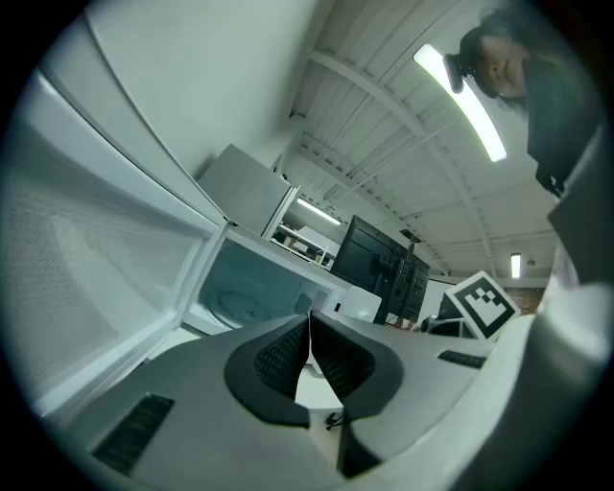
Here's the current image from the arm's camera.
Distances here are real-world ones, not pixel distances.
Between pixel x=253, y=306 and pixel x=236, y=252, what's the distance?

20.7 cm.

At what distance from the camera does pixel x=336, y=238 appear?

365.2 cm.

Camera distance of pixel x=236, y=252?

50.8 cm.

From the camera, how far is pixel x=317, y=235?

366.3 cm.

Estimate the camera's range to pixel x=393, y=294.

117.3 cm.

